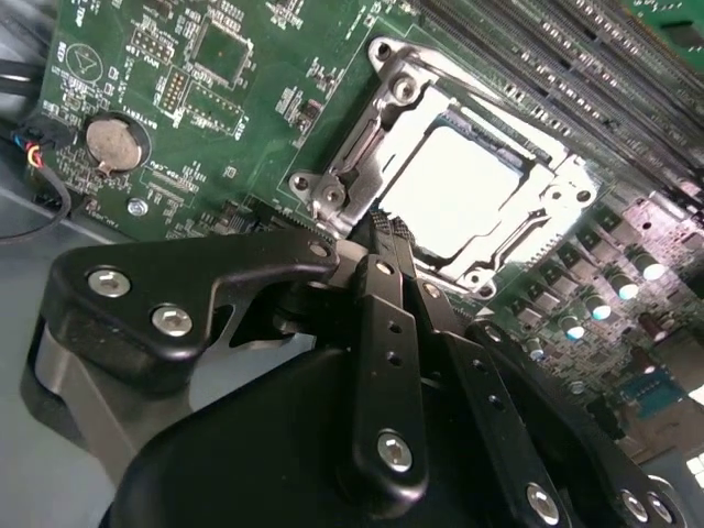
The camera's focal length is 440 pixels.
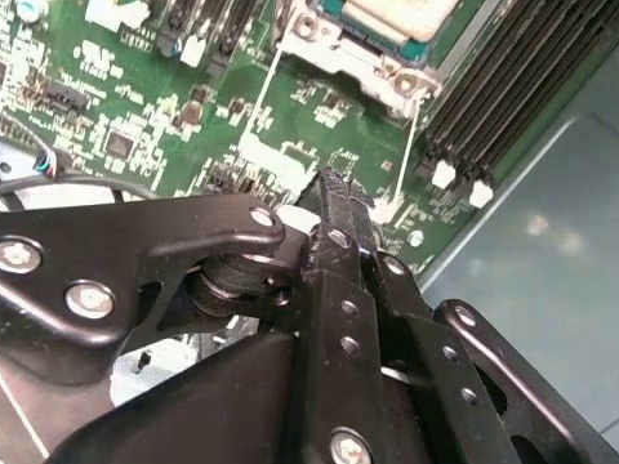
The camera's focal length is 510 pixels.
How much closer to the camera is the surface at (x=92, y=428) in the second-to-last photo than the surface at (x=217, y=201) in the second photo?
4.4 cm

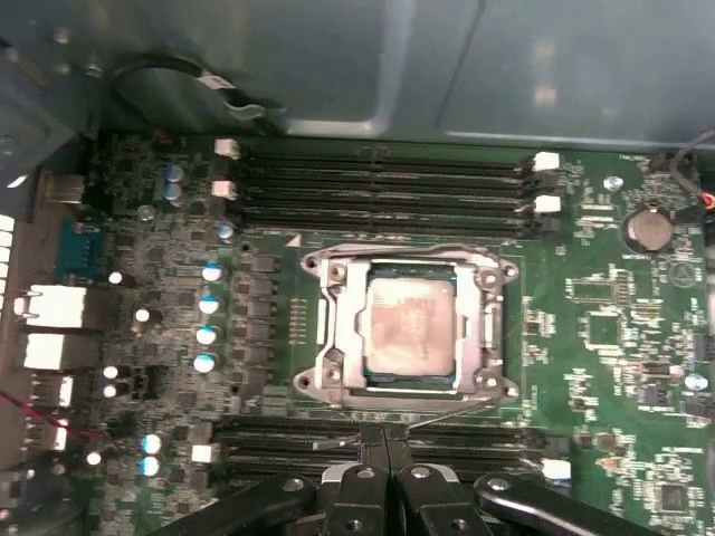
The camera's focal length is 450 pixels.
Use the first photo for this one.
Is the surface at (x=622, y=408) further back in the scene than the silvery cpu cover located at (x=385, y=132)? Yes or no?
Yes

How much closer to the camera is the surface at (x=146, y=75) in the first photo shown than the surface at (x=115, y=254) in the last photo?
6.1 cm

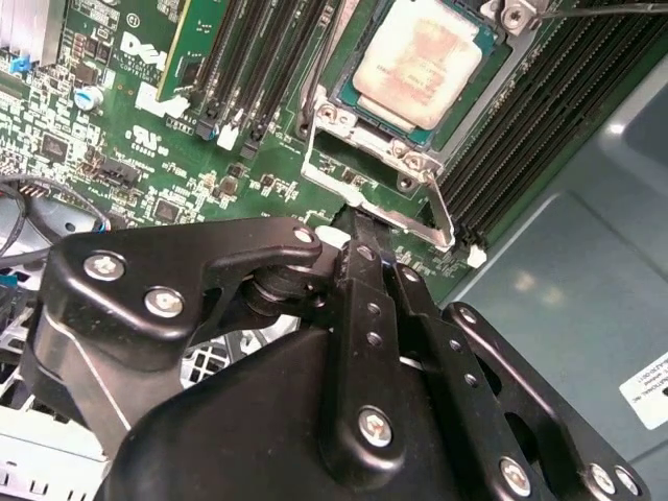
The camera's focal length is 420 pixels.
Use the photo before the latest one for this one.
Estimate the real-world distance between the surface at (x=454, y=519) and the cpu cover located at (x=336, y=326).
11.9 cm

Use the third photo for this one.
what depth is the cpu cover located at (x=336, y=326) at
20.2 cm

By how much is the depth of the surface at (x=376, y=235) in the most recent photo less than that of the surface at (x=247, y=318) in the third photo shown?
5.8 cm

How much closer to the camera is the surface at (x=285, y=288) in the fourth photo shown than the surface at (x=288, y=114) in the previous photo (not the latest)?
9.8 cm

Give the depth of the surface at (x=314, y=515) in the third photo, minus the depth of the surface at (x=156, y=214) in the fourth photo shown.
-11.2 cm

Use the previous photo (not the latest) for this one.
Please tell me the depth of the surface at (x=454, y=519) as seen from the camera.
8.9 cm

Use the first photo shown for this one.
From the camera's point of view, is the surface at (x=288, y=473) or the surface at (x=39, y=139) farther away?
The surface at (x=39, y=139)

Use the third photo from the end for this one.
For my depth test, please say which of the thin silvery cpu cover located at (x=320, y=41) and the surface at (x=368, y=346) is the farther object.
The thin silvery cpu cover located at (x=320, y=41)

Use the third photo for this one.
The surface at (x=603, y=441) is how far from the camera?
20.0 cm

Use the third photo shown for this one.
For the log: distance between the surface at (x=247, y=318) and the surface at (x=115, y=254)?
7.2 cm

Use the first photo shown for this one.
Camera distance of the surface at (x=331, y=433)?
6.9 cm

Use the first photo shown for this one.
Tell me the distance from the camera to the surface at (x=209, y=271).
8.4 cm

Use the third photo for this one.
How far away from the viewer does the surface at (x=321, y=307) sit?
20.4 cm

